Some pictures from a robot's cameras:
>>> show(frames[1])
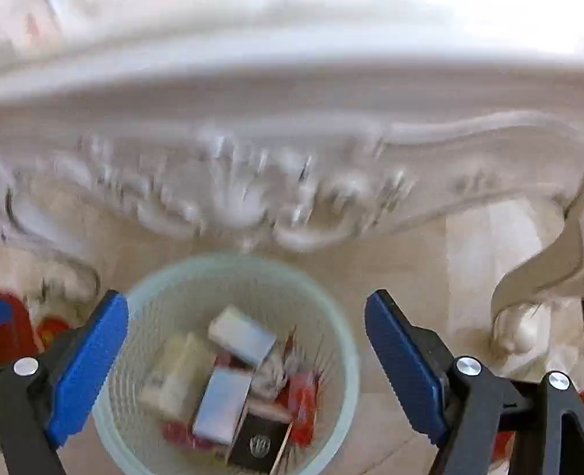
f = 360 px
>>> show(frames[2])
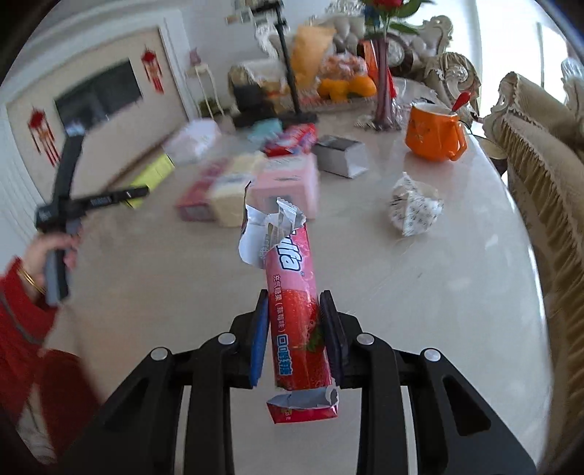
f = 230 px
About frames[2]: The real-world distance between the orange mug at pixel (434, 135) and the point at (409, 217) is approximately 18.2 centimeters.
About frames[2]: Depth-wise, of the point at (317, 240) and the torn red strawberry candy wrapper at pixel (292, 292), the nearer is the torn red strawberry candy wrapper at pixel (292, 292).
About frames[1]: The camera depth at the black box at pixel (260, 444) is 28.5 centimeters.
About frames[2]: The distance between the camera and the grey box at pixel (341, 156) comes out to 26.9 centimeters.
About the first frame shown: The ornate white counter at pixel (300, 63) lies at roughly 13.3 centimeters from the camera.
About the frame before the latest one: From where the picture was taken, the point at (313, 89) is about 16.7 centimeters away.
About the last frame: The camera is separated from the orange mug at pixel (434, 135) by 25.5 centimeters.
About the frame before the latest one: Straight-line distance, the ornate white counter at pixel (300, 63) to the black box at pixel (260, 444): 30.5 centimeters.
